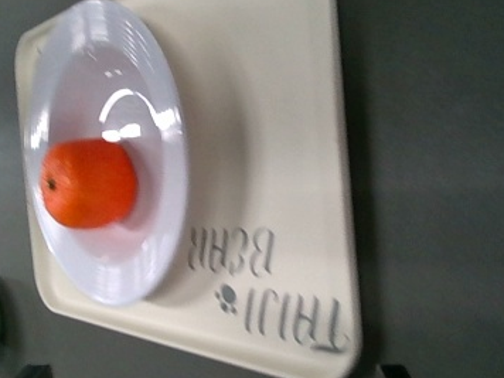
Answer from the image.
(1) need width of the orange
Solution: 7.0cm.
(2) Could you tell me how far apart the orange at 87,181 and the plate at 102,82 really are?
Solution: 9.7cm.
